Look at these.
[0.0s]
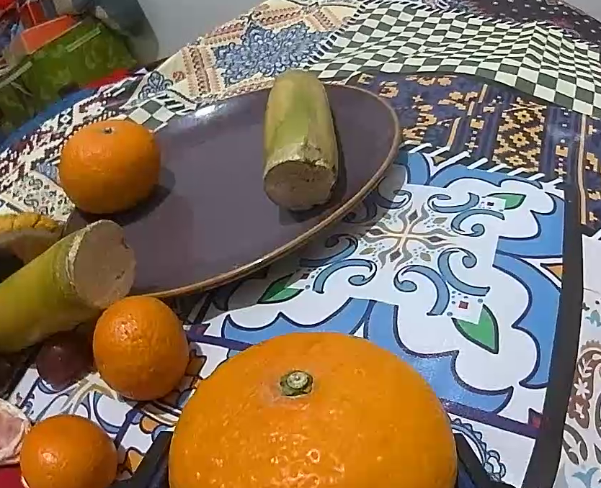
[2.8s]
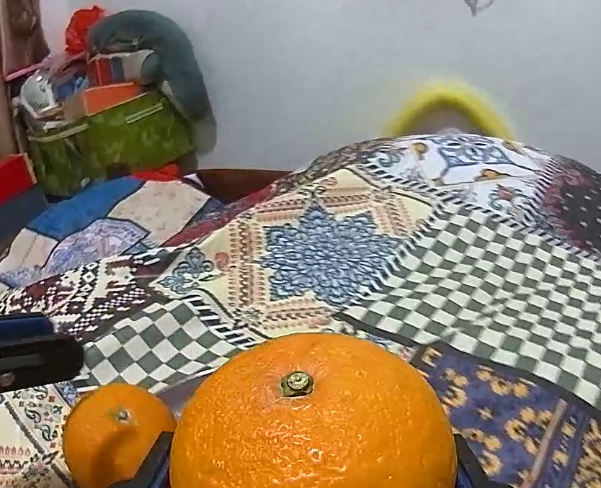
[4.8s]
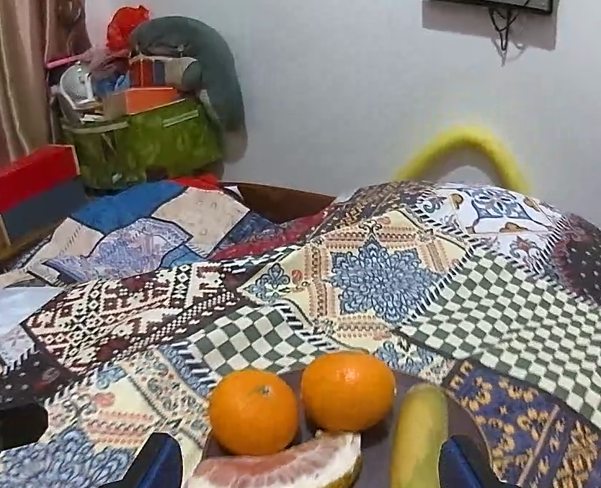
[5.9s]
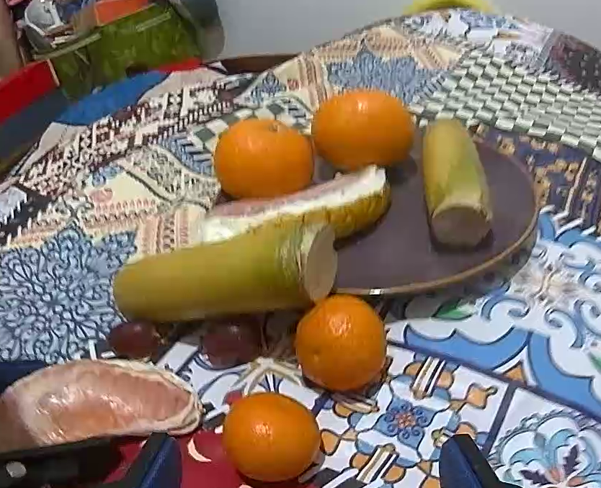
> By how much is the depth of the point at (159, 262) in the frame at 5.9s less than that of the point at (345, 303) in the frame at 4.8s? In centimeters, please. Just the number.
26.1
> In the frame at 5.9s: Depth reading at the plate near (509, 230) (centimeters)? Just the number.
21.6
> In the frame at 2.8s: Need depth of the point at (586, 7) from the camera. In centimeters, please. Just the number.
89.5
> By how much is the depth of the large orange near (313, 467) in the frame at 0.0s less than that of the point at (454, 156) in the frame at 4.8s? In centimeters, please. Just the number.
131.1
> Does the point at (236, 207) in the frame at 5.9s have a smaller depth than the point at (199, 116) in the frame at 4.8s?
yes
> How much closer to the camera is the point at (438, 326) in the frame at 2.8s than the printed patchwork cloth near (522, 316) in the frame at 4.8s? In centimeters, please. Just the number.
13.9
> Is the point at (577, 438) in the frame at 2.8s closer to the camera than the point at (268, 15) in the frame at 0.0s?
yes
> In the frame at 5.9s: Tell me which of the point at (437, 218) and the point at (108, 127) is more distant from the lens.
point at (108, 127)
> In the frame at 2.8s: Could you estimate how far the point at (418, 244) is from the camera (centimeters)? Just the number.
39.8
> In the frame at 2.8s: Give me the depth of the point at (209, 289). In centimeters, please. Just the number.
34.9
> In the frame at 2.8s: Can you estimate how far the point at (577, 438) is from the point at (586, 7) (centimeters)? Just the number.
120.1
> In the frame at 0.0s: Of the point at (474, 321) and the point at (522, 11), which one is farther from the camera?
point at (522, 11)
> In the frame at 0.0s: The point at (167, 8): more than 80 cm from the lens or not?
yes
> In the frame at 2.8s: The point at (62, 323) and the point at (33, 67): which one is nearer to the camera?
point at (62, 323)
